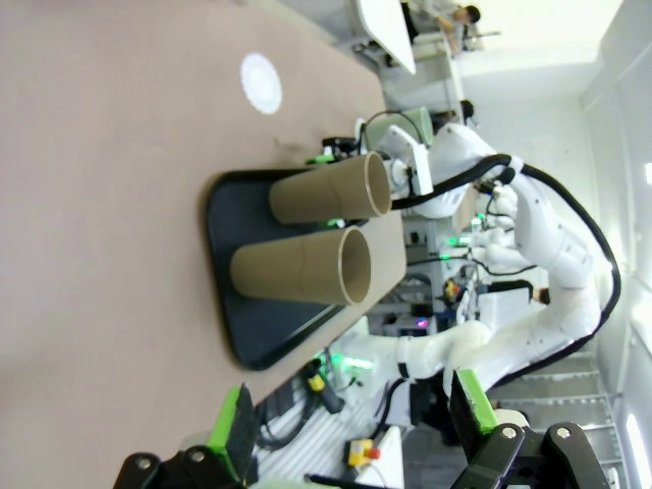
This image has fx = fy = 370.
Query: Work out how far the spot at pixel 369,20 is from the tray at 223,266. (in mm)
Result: Approximately 984 millimeters.
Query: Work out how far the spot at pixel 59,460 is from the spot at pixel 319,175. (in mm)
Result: Approximately 443 millimeters.
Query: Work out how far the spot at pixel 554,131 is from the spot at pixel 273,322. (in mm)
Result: Approximately 4837 millimeters.
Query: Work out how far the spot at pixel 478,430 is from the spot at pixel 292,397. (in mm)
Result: Approximately 735 millimeters.
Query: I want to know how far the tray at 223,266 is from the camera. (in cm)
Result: Somewhere near 43.8 centimeters.
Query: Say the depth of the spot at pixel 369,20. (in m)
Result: The camera is 1.022 meters from the spot at pixel 369,20.
